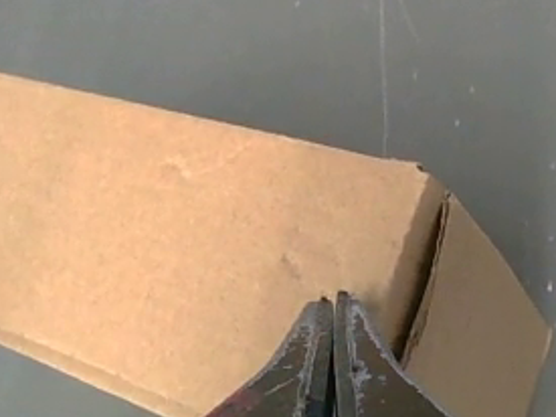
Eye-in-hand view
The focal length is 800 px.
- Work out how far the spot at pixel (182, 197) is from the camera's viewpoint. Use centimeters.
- Estimated at 17.9 cm.
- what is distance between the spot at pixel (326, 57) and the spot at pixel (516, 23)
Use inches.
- It's about 3.6 in.
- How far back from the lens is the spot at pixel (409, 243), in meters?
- Depth: 0.157 m.
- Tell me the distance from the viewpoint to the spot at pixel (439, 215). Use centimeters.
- 16.7 cm or so.
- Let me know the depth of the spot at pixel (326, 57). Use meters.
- Roughly 0.384 m from the viewpoint.
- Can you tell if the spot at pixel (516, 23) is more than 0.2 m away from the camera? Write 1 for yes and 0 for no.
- 1
